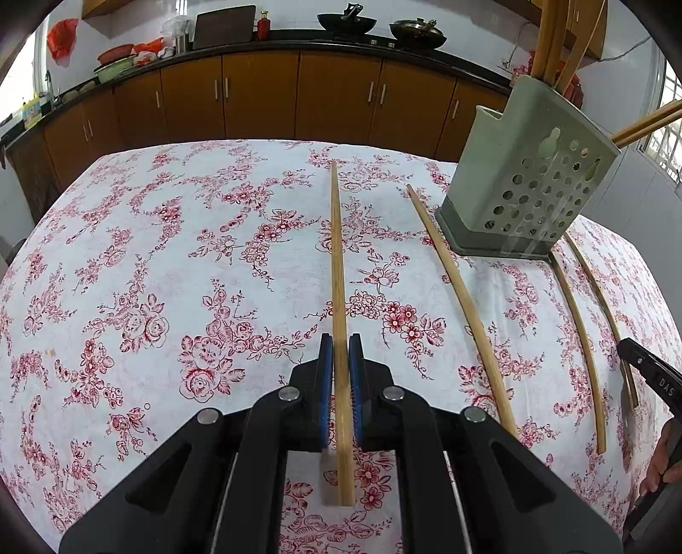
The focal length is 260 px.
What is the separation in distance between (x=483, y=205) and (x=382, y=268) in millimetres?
86

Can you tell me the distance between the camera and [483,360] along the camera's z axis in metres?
0.13

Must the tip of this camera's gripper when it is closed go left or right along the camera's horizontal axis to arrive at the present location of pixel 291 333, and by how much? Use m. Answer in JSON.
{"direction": "left", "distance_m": 0.025}

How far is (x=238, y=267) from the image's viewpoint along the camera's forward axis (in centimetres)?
15.6

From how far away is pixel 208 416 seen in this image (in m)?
0.06

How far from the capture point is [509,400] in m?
0.12

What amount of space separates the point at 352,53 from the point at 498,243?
120.2cm

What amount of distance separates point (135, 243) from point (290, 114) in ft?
4.06

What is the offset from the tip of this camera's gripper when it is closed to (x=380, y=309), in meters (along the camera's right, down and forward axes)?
(0.024, -0.016, 0.019)

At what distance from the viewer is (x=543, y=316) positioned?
0.528 feet

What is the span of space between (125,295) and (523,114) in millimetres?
268

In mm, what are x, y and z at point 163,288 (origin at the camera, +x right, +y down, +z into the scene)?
(-110, 7, 137)

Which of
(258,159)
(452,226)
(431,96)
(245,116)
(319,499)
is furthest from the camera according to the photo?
(245,116)

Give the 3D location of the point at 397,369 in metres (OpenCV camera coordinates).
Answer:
(0.029, 0.047, 0.128)

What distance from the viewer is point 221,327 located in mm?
129

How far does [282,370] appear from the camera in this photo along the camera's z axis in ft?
0.40

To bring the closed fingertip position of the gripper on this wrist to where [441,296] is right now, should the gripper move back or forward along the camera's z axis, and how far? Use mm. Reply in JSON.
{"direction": "forward", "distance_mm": 31}

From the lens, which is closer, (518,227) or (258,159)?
(518,227)

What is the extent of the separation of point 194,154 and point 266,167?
10.1 cm

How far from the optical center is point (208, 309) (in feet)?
0.44

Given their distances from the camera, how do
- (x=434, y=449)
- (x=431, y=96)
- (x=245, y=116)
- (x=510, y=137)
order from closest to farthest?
(x=434, y=449) < (x=510, y=137) < (x=431, y=96) < (x=245, y=116)

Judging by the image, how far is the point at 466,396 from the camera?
0.393 feet

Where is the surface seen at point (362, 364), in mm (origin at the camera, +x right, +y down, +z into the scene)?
(8, 32, 93)

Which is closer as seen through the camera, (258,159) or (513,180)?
(513,180)

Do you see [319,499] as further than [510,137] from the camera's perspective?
No

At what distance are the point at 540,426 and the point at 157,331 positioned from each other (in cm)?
23.4

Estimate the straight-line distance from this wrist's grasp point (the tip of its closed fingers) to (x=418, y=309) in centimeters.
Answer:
5.5
